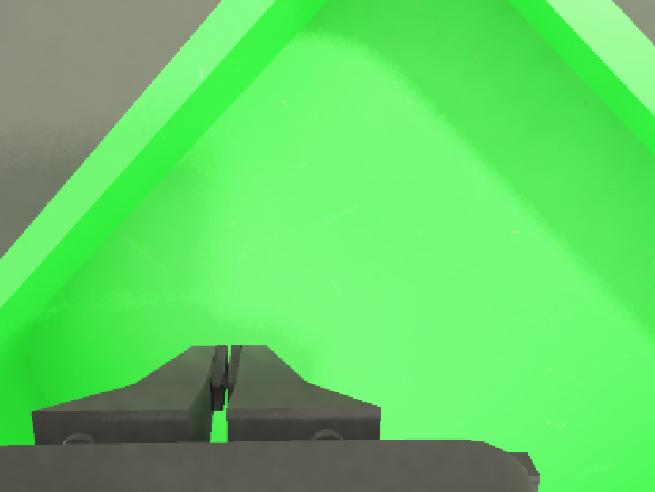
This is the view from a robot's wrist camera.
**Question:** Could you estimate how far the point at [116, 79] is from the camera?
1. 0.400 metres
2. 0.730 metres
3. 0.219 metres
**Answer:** 3.

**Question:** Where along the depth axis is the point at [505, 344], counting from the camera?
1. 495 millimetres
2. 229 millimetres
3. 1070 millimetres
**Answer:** 2.

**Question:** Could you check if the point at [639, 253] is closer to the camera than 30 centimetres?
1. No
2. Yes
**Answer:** 2.

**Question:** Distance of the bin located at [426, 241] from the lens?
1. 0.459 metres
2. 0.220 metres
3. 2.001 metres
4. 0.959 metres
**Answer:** 2.

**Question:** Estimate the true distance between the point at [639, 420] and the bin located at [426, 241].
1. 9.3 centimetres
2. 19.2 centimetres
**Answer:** 1.

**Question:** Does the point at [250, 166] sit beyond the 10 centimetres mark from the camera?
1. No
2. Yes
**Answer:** 2.

